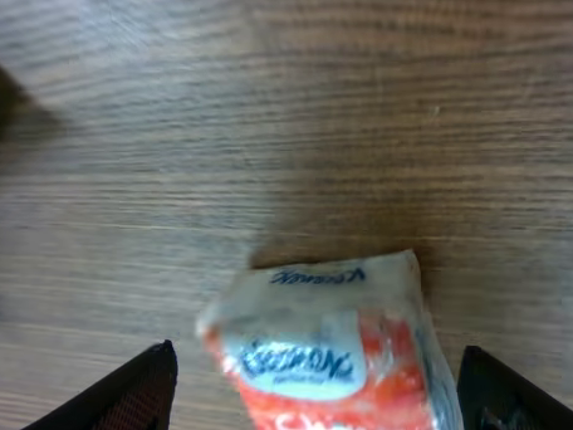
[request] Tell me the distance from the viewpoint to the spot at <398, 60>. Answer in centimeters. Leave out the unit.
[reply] 8.4
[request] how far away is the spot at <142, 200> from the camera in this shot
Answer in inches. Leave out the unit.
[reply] 4.9
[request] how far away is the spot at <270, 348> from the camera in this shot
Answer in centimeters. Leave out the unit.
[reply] 9.0
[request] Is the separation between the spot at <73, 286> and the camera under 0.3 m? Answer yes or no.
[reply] Yes.
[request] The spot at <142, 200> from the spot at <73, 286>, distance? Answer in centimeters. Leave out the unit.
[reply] 5.3
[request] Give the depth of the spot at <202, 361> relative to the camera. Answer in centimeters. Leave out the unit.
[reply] 14.8
